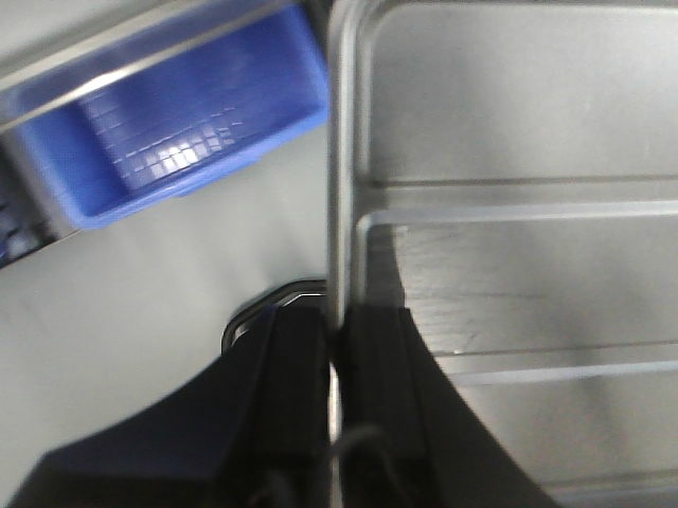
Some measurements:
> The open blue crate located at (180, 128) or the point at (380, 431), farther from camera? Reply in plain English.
It's the open blue crate located at (180, 128).
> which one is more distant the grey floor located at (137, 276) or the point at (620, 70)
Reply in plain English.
Looks like the grey floor located at (137, 276).
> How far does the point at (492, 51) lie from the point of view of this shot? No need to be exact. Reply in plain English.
About 12 centimetres from the camera.
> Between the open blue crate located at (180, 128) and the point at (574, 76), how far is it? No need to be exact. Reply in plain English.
75 centimetres or so.
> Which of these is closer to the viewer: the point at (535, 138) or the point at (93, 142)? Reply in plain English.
Closer: the point at (535, 138)
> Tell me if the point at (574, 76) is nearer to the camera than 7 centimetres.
No
